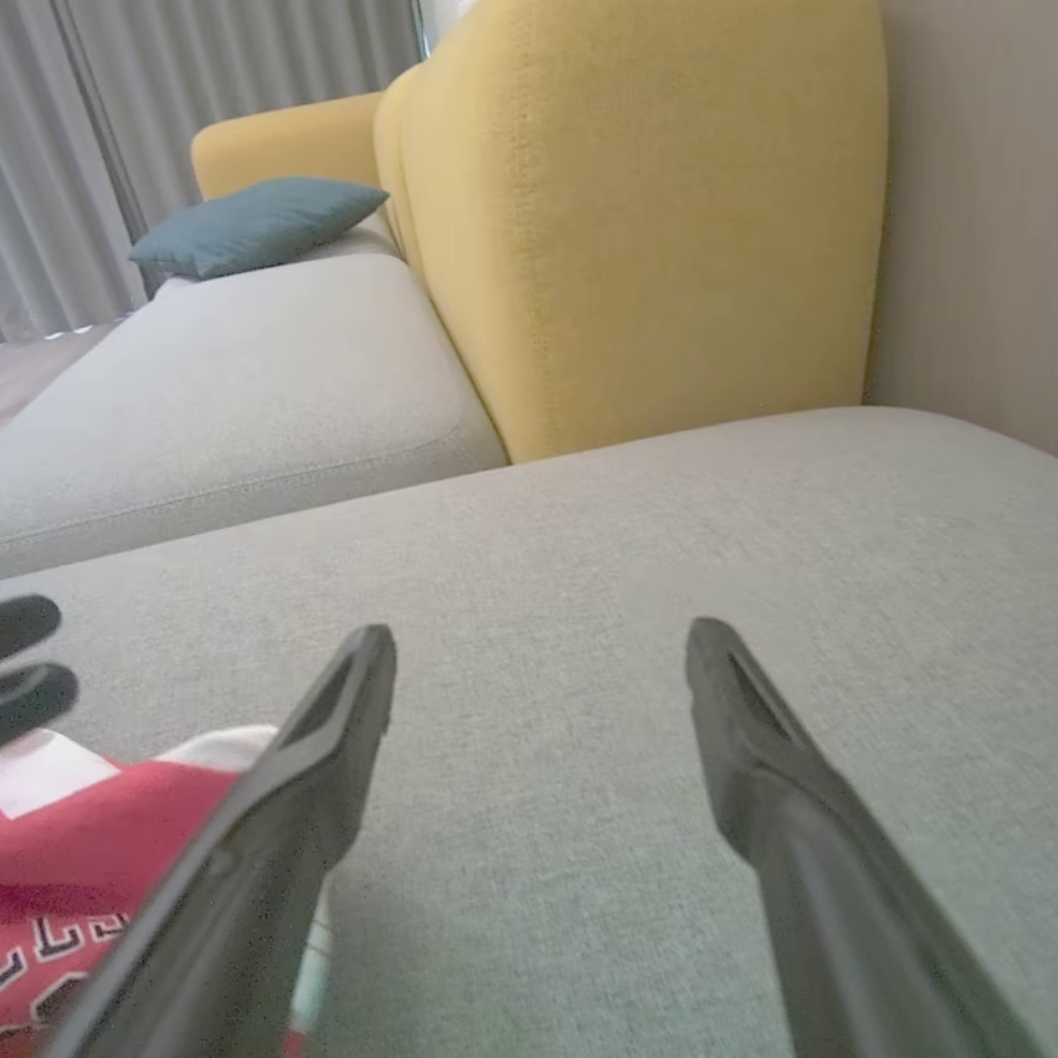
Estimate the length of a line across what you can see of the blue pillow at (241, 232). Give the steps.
Actual size ≈ 53.8 cm
Endpoints: (151, 264), (373, 187)
Apparent size = √((373 - 151)² + (264 - 187)²) = 235 px
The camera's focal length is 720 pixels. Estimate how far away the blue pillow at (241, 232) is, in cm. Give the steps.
Distance = focal length · actual size / apparent size = 720 · 53.8 / 235 = 164.8 cm
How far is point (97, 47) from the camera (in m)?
2.90
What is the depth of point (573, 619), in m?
0.31
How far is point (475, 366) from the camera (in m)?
0.76
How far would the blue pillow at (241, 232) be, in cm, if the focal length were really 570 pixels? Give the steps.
Distance = focal length · actual size / apparent size = 570 · 53.8 / 235 = 130.5 cm
